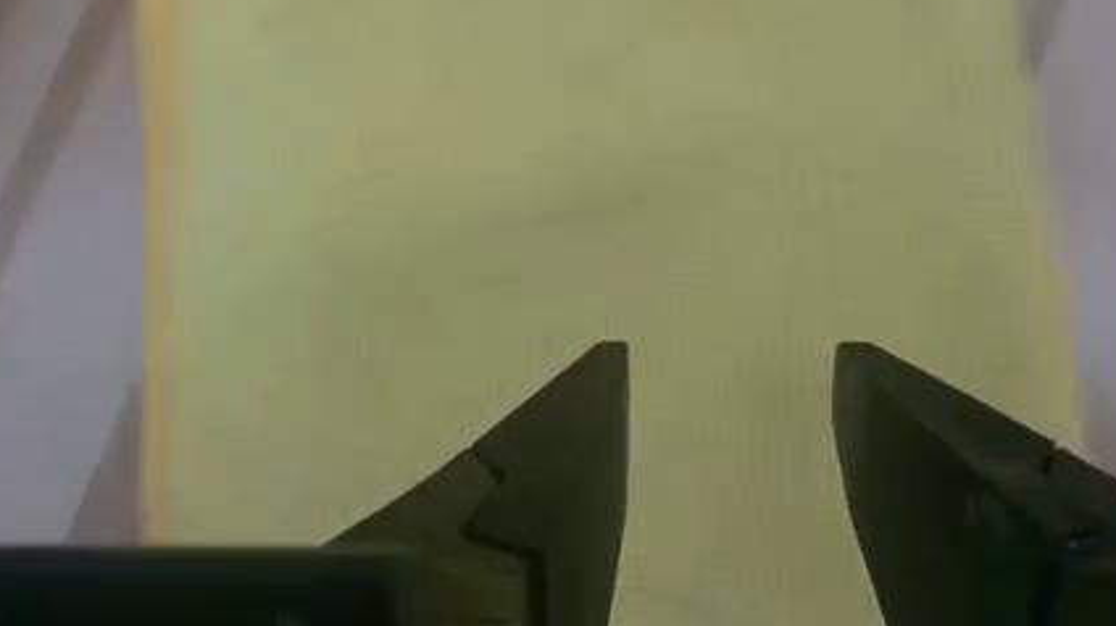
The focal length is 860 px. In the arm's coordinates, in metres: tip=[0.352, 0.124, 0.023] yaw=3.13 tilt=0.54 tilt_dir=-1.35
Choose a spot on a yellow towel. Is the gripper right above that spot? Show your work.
Yellow towel: pixel (585, 85)
Spot straight below the gripper: (742, 371)
Offset right in the image ≈ -0.027 m
Offset up in the image ≈ 0.050 m
Image right, in the arm's axes = (cos(yaw), sin(yaw)) = (cos(3.13), sin(3.13)) = (-1.000, 0.012)
Image up, in the arm's axes = (-sin(yaw), cos(yaw)) = (-0.012, -1.000)
Move = offset right × image right + offset up × image up = -0.027 × (-1.000, 0.012) + 0.050 × (-0.012, -1.000) = (0.026, -0.050) m
Target = tip + move = (0.352, 0.124) + (0.026, -0.050) = (0.378, 0.074) m
Length of the move = √(0.026² + (-0.050)²) = 0.056 m
Lined up (within 0.02 m)? 0.056 ≥ 0.02, so no
